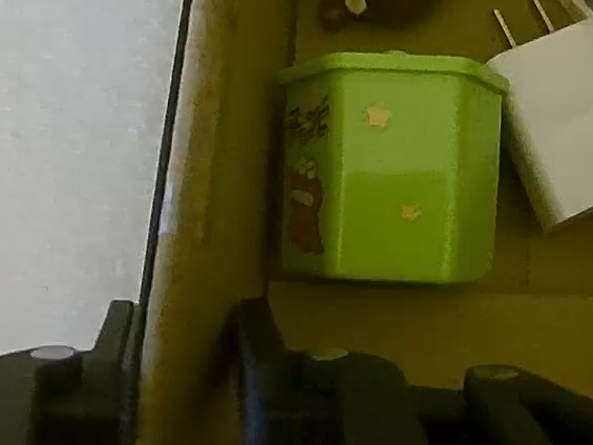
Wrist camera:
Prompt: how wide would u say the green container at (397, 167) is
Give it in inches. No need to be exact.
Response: Probably around 2in.

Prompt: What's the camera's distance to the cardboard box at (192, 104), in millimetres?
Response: Roughly 124mm.

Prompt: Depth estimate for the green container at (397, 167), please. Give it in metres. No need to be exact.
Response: The depth is 0.16m.

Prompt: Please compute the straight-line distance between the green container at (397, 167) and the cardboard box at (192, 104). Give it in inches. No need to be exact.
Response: About 2in.

